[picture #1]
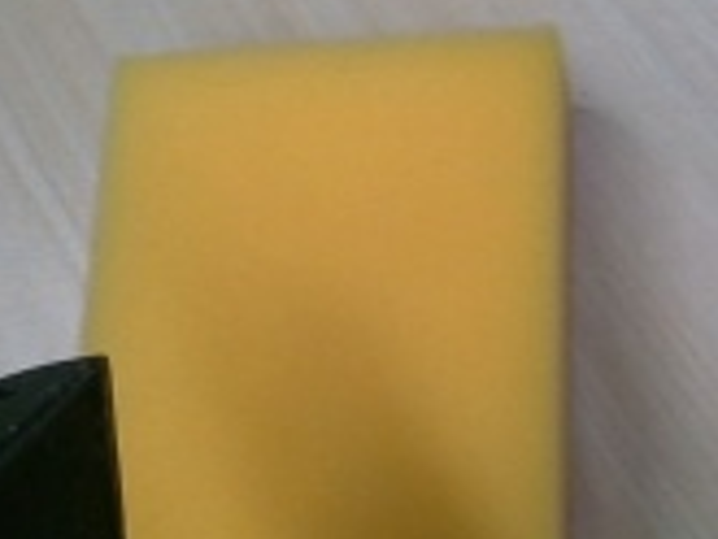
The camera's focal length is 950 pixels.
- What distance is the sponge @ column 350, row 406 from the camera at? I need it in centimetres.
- 12.9 centimetres
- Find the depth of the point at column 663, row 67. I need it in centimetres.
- 16.1 centimetres
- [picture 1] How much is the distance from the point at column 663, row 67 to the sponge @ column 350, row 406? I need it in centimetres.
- 8.2 centimetres
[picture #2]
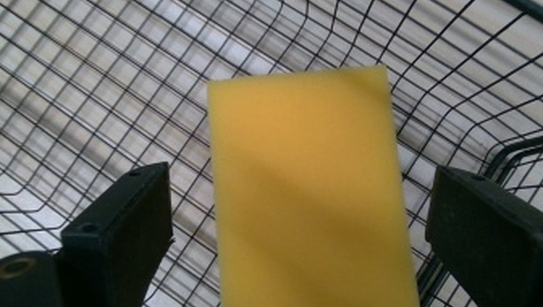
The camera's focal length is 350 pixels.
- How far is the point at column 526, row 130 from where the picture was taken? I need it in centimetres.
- 16.2 centimetres
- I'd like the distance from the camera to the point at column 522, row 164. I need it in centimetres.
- 15.2 centimetres
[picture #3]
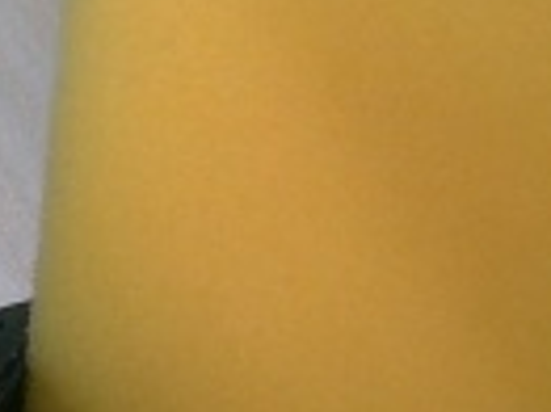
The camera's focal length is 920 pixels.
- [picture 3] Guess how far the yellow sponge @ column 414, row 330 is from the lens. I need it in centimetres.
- 6.9 centimetres
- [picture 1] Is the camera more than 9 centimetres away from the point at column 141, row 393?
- yes
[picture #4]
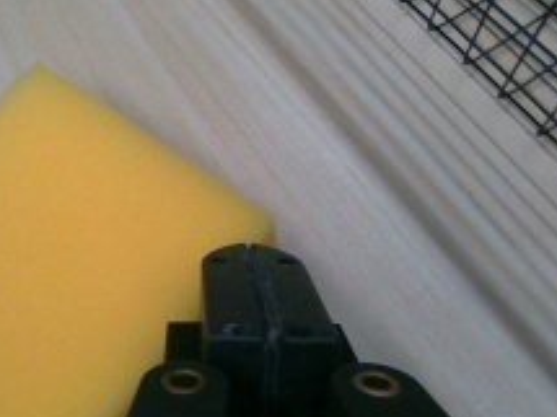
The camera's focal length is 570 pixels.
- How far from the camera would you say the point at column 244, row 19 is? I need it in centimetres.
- 16.8 centimetres
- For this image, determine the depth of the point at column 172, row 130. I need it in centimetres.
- 15.3 centimetres
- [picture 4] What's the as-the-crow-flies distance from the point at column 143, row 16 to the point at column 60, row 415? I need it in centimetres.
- 12.2 centimetres
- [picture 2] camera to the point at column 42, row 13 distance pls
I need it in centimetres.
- 17.4 centimetres
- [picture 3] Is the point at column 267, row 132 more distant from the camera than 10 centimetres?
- no
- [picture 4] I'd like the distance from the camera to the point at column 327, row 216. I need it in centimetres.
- 14.2 centimetres
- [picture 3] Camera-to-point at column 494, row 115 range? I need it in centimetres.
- 7.1 centimetres
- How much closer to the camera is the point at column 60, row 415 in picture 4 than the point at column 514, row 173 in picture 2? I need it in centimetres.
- 6.5 centimetres
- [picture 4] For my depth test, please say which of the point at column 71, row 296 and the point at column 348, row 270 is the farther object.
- the point at column 348, row 270
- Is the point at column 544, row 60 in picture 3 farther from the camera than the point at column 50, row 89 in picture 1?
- no
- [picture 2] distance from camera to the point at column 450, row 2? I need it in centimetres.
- 16.9 centimetres
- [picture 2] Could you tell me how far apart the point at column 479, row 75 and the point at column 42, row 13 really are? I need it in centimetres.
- 21.5 centimetres
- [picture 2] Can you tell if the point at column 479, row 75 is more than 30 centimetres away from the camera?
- no
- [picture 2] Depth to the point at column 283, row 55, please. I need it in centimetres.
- 16.6 centimetres
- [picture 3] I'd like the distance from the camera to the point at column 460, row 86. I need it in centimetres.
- 7.2 centimetres
